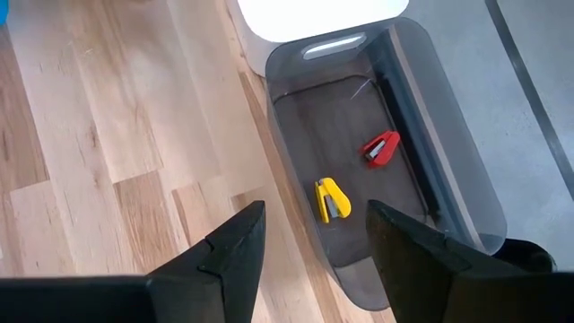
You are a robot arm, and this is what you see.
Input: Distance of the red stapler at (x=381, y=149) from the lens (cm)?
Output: 27.5 cm
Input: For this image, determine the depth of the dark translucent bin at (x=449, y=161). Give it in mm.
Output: 266 mm
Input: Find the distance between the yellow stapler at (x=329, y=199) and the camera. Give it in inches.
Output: 10.2 in
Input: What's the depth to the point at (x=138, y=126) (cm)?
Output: 25.8 cm
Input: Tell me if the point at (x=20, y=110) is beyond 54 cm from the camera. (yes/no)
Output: no
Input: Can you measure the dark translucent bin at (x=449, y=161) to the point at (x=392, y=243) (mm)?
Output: 218 mm
